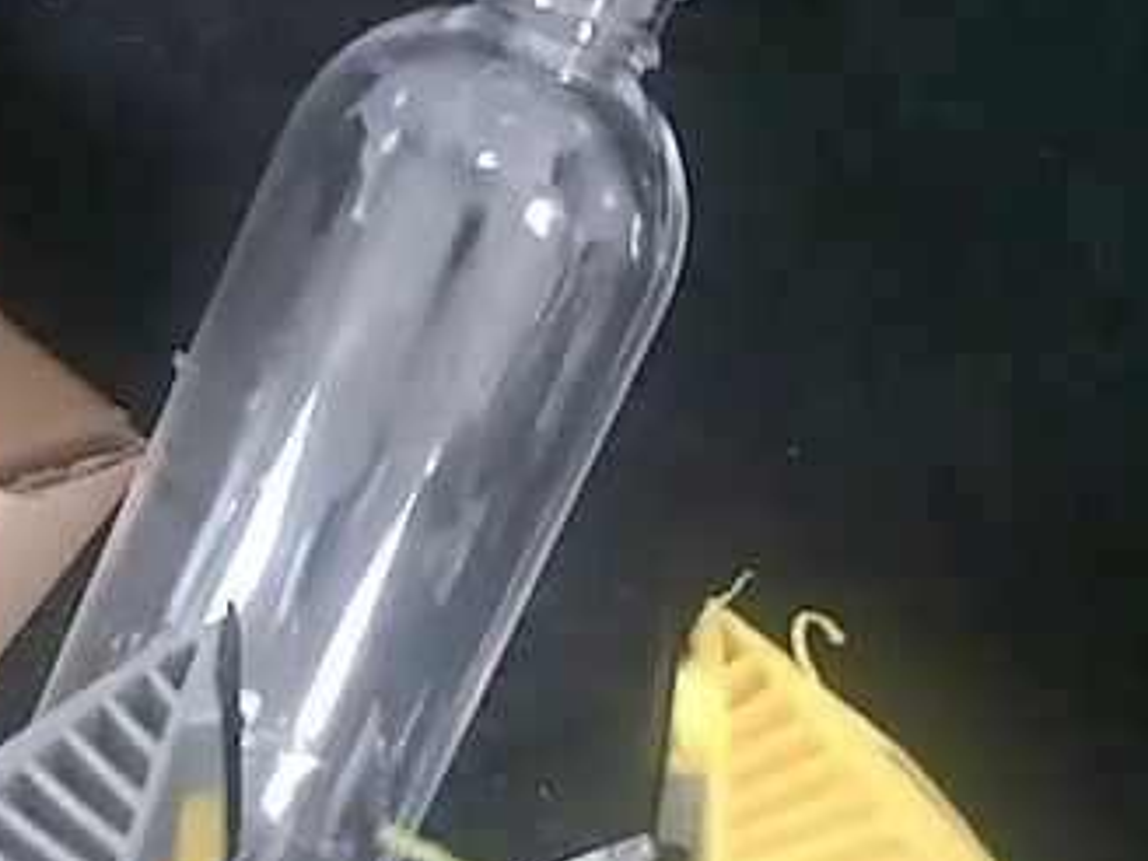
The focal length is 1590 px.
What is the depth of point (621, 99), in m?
0.160
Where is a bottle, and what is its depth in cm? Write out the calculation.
Location: (439, 299)
Edge pixels: (202, 328), (569, 502)
Size in pixels = sqrt((569 - 202)^2 + (502 - 328)^2) = 406 px
Physical size ≈ 4.4 cm
Distance = focal length * physical size / size in pixels = 1590 * 4.4 / 406 = 17.2 cm
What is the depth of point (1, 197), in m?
0.200
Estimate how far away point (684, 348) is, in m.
0.188
